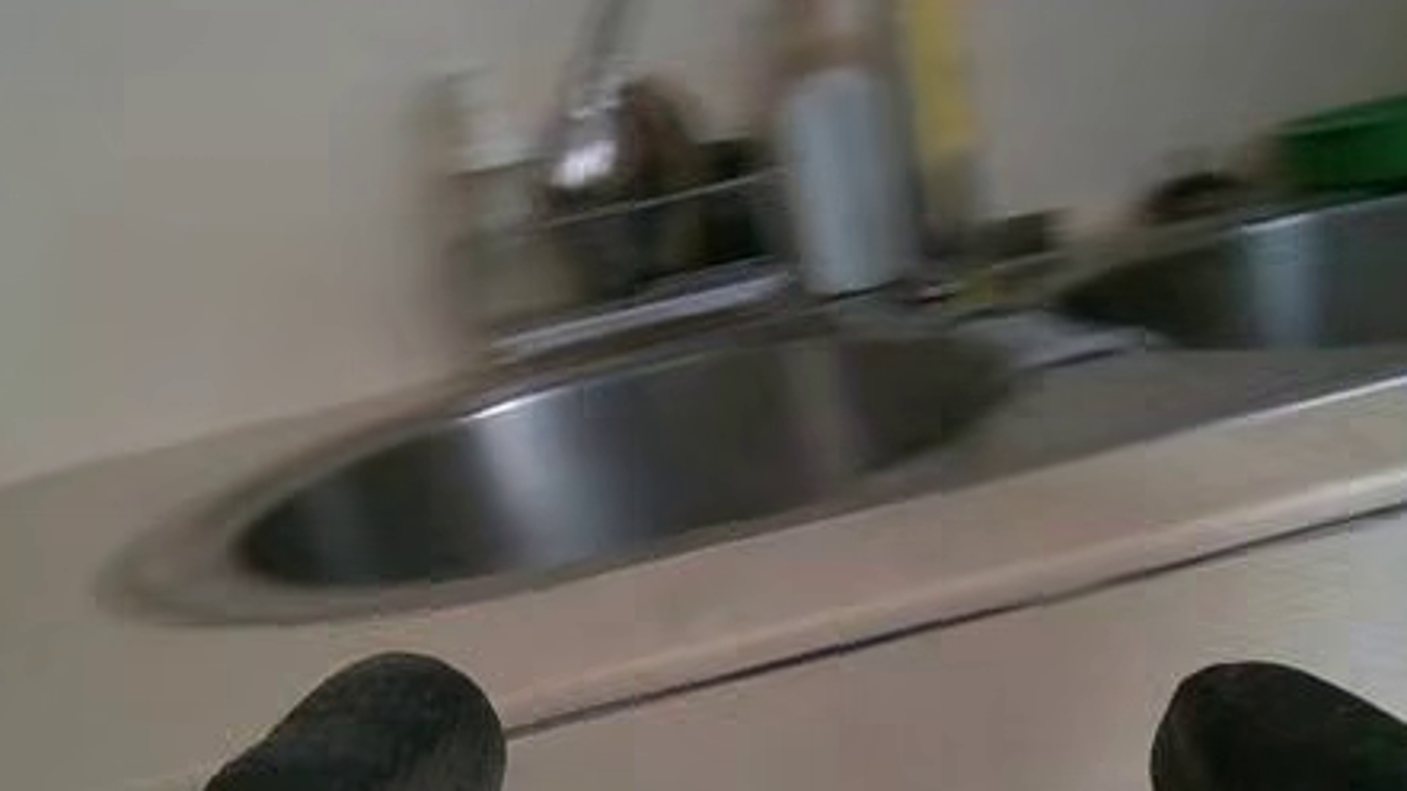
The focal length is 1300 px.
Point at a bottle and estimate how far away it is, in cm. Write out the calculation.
Position in the image: (840, 148)
Endpoints: (776, 146), (897, 119)
Size in the image = √((897 - 776)² + (146 - 119)²) = 124 px
Real size ≈ 7.7 cm
Depth = focal length × real size / size in the image = 1300 × 7.7 / 124 = 80.7 cm
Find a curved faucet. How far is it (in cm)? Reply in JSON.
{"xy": [579, 164], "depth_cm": 57.9}
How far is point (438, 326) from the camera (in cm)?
83.3
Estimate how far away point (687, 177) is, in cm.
75.4
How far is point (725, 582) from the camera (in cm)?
35.8
